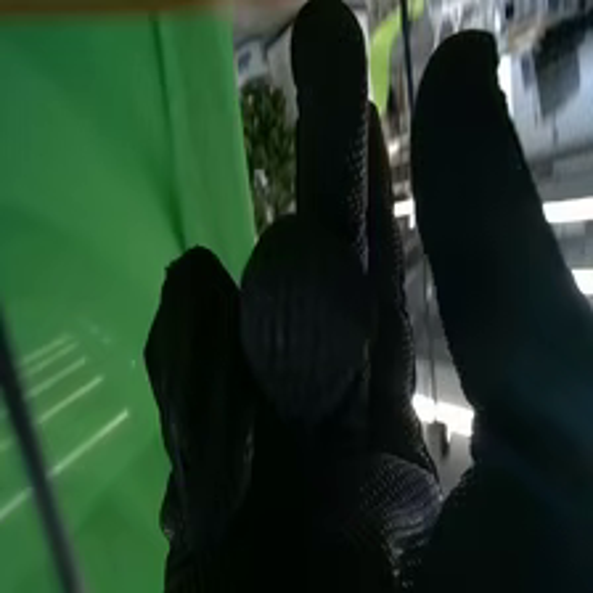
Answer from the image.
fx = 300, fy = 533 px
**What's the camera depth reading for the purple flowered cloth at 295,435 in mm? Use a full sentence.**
I can't find the purple flowered cloth in this picture.

**How far from the camera would you say the hanging green cloth at 93,199 is in mm? Use a full sentence.**
The range from the camera to the hanging green cloth at 93,199 is 1020 millimetres.

